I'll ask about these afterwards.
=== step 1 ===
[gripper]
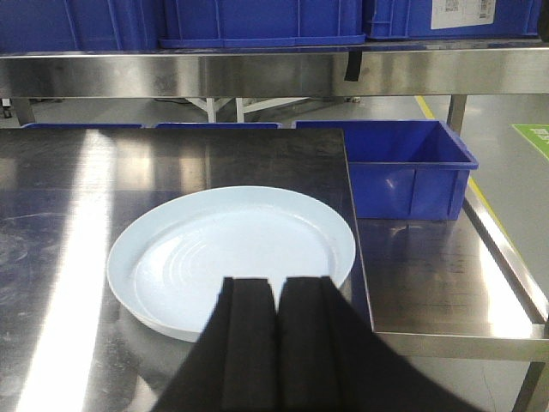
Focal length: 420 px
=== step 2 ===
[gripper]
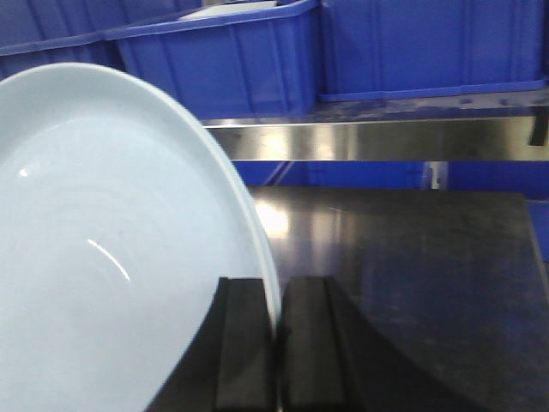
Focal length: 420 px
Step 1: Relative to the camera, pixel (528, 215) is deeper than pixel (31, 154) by 1089 mm.
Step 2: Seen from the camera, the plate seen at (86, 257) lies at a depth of 163 mm.
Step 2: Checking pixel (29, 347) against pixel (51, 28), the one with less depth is pixel (29, 347).
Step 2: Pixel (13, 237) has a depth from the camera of 175 mm.
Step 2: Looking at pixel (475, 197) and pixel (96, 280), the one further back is pixel (475, 197).
